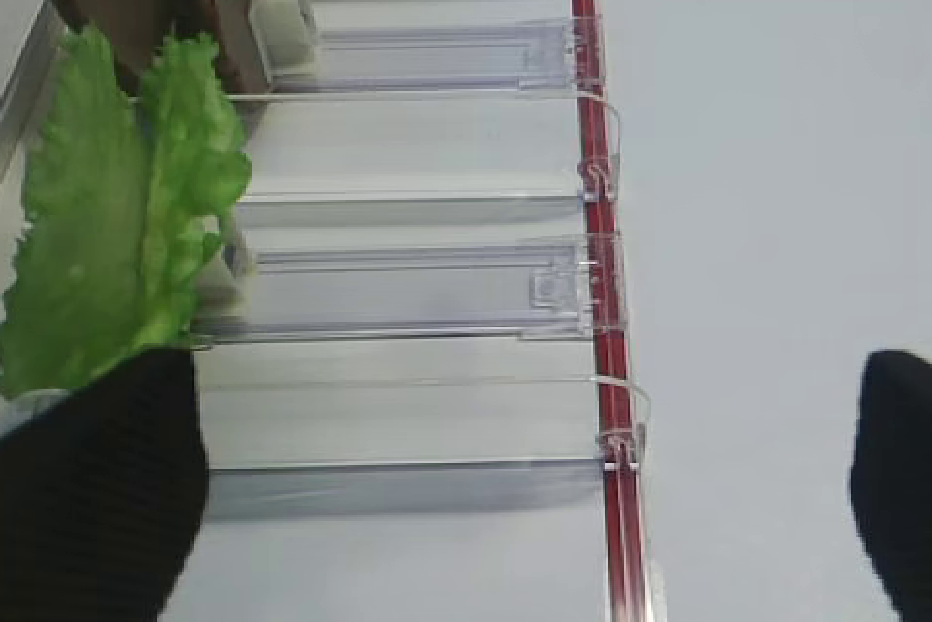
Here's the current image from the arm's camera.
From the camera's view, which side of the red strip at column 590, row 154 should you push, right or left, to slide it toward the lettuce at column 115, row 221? right
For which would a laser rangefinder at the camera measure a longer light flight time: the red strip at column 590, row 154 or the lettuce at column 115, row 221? the red strip
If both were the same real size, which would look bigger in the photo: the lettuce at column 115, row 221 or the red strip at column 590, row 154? the lettuce
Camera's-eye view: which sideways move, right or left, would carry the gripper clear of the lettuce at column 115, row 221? right
